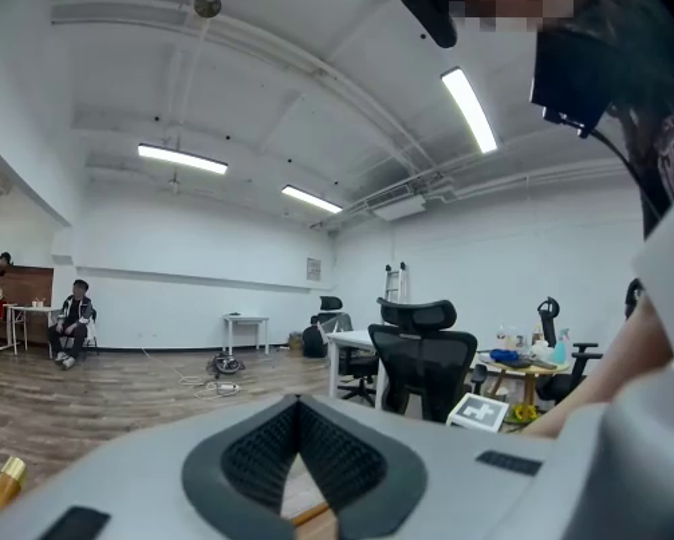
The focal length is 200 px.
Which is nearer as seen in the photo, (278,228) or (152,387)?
(152,387)

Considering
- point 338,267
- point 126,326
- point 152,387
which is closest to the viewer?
point 152,387

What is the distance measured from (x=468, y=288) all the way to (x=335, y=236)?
3575 mm

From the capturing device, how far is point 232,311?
367.1cm

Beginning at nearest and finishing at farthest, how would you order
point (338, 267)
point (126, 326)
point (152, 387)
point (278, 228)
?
point (152, 387) → point (126, 326) → point (278, 228) → point (338, 267)

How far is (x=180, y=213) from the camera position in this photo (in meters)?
3.117

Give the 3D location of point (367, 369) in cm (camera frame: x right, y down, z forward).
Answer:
(32.0, 94.2, 181.9)

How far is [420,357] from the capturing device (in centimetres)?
84.4

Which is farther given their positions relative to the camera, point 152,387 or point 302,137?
point 302,137

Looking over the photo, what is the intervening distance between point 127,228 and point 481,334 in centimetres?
623.1

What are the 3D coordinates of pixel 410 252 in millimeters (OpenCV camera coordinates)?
(1484, -364, 4092)

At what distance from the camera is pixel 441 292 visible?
3.530 m

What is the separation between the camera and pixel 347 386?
78.40 inches

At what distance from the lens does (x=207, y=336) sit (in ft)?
10.589

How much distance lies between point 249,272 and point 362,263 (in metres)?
2.595

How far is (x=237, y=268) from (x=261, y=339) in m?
1.638

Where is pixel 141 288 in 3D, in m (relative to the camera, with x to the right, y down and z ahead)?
(-3.368, 0.229, 2.533)

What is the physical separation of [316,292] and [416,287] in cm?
246.2

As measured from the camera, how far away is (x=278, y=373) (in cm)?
259.2

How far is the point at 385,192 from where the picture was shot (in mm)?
3560

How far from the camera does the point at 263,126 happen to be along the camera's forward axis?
8.214ft

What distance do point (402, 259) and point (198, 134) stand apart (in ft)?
13.715

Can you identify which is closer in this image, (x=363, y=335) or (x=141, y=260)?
(x=363, y=335)
